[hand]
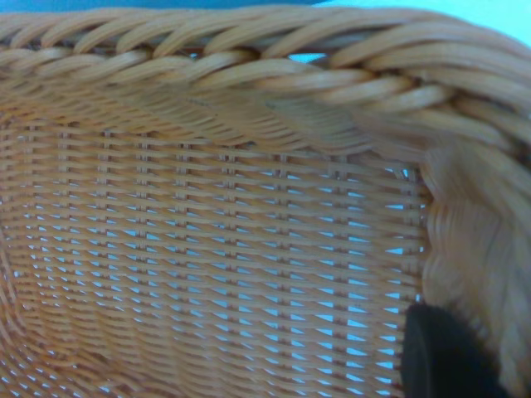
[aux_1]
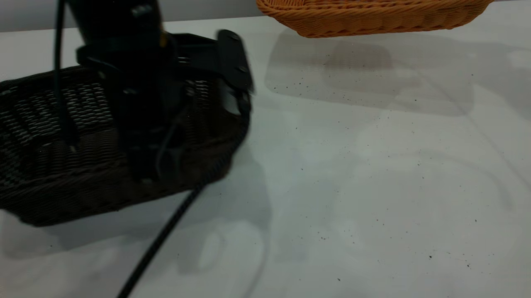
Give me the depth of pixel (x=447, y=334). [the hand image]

10.5 centimetres

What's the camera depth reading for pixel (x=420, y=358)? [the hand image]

10.5 centimetres

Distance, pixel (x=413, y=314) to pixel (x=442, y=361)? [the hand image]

2.4 centimetres

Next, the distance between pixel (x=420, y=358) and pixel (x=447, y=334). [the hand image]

0.7 centimetres

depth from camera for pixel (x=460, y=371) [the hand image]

9.2 centimetres

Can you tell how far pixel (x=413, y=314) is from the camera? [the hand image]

11.9 centimetres

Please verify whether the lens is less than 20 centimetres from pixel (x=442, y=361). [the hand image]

Yes

